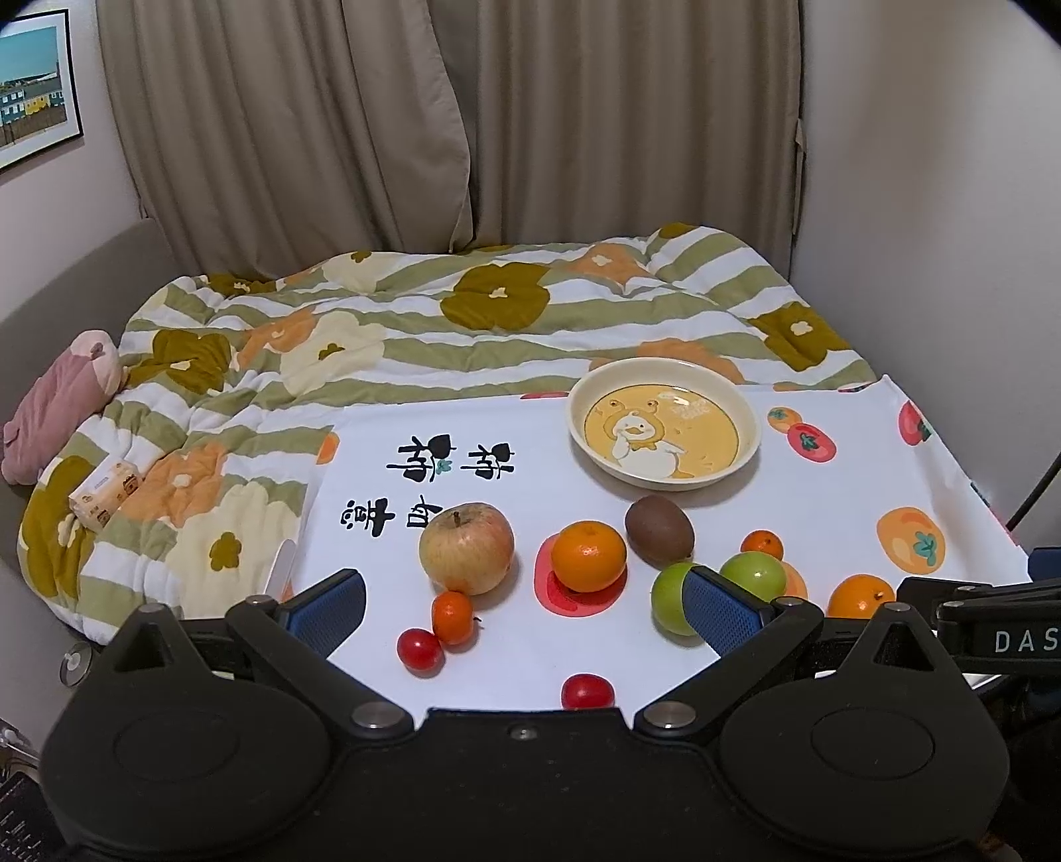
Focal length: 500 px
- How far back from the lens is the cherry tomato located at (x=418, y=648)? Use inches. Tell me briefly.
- 12.9 in.
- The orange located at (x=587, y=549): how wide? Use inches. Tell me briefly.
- Best guess: 2.2 in.
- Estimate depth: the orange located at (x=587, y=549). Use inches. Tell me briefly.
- Looks like 14.2 in.
